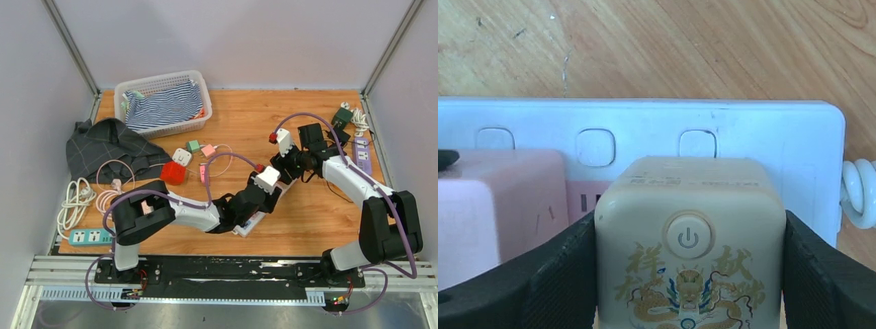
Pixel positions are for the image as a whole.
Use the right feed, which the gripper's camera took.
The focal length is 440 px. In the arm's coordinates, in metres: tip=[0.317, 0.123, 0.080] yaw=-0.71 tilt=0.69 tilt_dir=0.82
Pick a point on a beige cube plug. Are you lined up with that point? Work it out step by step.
Beige cube plug: at (689, 261)
Going straight down, the gripper lands at: (691, 219)
Offset right in the picture ≈ 0.000 m
Offset up in the picture ≈ -0.004 m
Picture right, in the arm's axes = (cos(yaw), sin(yaw)) = (cos(-0.71), sin(-0.71)) = (0.758, -0.652)
Picture up, in the arm's axes = (-sin(yaw), cos(yaw)) = (0.652, 0.758)
Move = offset right * picture right + offset up * picture up = 0.000 * (0.758, -0.652) + (-0.004) * (0.652, 0.758) = (-0.003, -0.003) m
Goal = tip + move = (0.317, 0.123) + (-0.003, -0.003) = (0.314, 0.120) m
Length of the move = sqrt((-0.003)^2 + (-0.003)^2) = 0.004 m
Lined up (within 0.02 m)? 0.004 < 0.02, so yes
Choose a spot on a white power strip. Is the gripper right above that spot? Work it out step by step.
White power strip: at (739, 135)
Going straight down, the gripper lands at: (691, 219)
Offset right in the picture ≈ 0.019 m
Offset up in the picture ≈ 0.026 m
Picture right, in the arm's axes = (cos(yaw), sin(yaw)) = (cos(-0.71), sin(-0.71)) = (0.758, -0.652)
Picture up, in the arm's axes = (-sin(yaw), cos(yaw)) = (0.652, 0.758)
Move = offset right * picture right + offset up * picture up = 0.019 * (0.758, -0.652) + 0.026 * (0.652, 0.758) = (0.031, 0.007) m
Goal = tip + move = (0.317, 0.123) + (0.031, 0.007) = (0.348, 0.130) m
Length of the move = sqrt(0.031^2 + 0.007^2) = 0.032 m
Lined up (within 0.02 m)? 0.032 >= 0.02, so no
